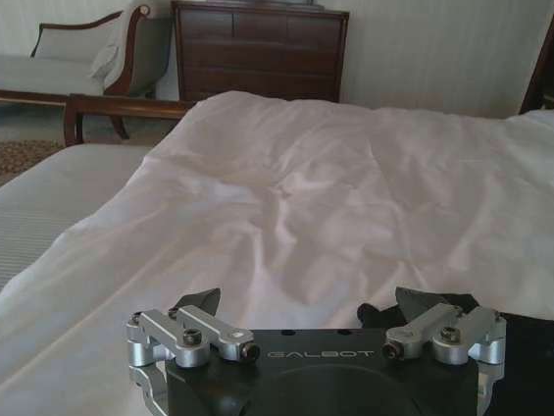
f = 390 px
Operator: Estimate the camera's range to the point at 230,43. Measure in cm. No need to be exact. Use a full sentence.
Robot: The point at 230,43 lies at roughly 258 cm from the camera.
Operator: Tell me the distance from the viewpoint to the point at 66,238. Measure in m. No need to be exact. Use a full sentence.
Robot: Along the camera's viewing axis, the point at 66,238 is 0.51 m out.
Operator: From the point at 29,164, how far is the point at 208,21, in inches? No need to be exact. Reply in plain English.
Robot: Straight-line distance, the point at 29,164 to the point at 208,21: 55 in.
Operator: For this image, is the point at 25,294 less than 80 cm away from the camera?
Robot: Yes
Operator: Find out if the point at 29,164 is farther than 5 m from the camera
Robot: No
